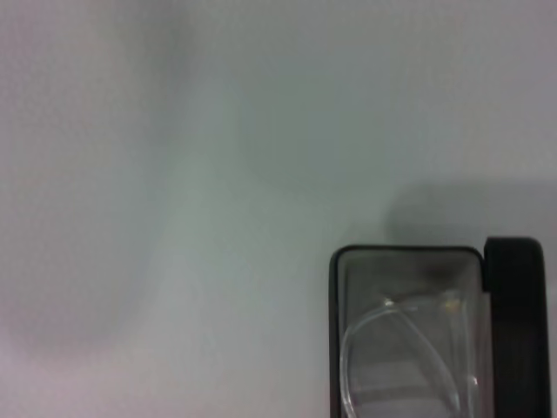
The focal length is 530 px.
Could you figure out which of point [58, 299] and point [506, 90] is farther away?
Probably point [506, 90].
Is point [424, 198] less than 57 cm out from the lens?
yep
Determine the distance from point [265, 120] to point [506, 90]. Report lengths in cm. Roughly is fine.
Close to 13 cm.
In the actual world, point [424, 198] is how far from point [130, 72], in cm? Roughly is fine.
Best guess: 15 cm.
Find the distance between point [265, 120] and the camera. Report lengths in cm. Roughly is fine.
About 25 cm from the camera.
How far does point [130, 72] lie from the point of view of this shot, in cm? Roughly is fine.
I'd say 25 cm.
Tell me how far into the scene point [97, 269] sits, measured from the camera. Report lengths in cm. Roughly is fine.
Maybe 24 cm.
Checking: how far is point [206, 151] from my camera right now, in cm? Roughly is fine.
Depth: 25 cm.
